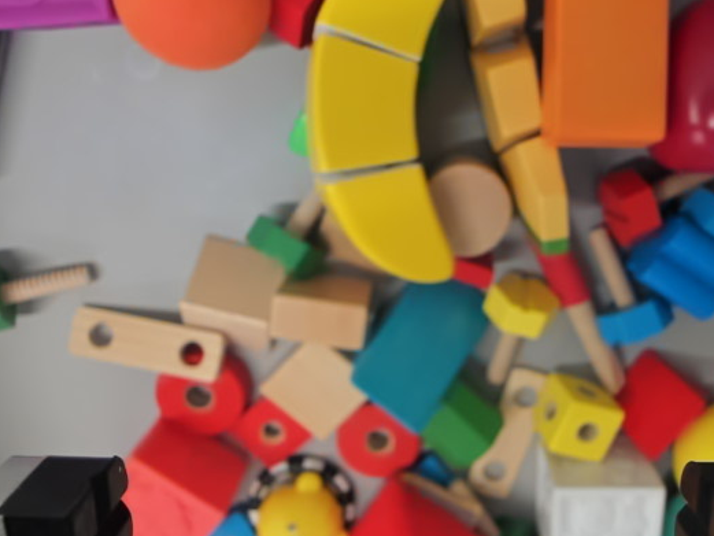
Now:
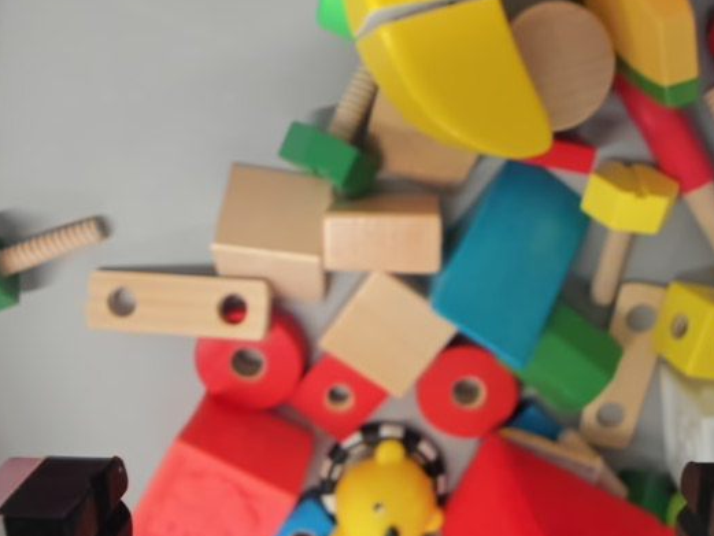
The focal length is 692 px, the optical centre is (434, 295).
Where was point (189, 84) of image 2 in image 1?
[180, 170]
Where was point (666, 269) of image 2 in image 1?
[550, 360]
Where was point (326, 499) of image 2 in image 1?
[252, 513]
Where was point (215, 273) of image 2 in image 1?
[181, 321]
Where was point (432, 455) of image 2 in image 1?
[345, 487]
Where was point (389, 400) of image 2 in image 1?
[313, 440]
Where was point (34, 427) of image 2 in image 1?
[12, 425]
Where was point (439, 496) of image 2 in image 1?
[346, 522]
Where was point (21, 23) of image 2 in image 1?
[46, 105]
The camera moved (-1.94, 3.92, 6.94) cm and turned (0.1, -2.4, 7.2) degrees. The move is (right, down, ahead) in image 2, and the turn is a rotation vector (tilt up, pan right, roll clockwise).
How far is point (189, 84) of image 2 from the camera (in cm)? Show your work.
In image 1: (180, 170)
Lens distortion: small
Corrected for the turn = (180, 170) rotated by (-0.1, 2.4, -7.2) degrees = (199, 204)
Parallax in y = 204 - 84 = 120 px
Pixels from centre = 204 - 295 = -91 px
Depth = (focal length · move down - pixels from centre · move ahead) / parallax = (692 · 3.92 - (-91) · 6.94) / 120 = (2712.64 - (-631.54)) / 120 = 3344.18 / 120 = 27.9 cm
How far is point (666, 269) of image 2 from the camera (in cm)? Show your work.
In image 1: (550, 360)
Lens distortion: small
Corrected for the turn = (550, 360) rotated by (-0.1, 2.4, -7.2) degrees = (587, 345)
Parallax in x = 587 - 666 = -79 px
Pixels from centre = 587 - 434 = 153 px
Depth = (focal length · move right - pixels from centre · move ahead) / parallax = (692 · (-1.94) - 153 · 6.94) / (-79) = (-1342.48 - 1061.82) / (-79) = -2404.3 / (-79) = 30.4 cm
